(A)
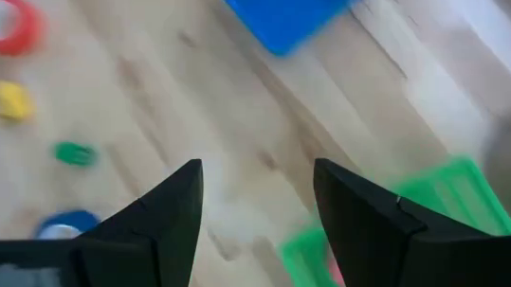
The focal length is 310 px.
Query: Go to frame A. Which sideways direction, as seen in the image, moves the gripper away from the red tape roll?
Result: right
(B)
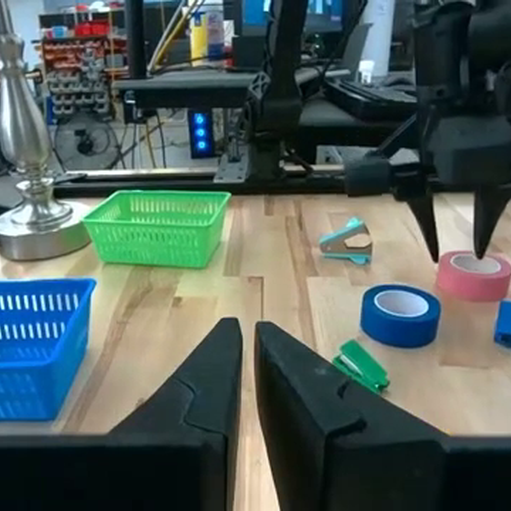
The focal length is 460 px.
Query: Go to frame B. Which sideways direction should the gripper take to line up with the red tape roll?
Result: right
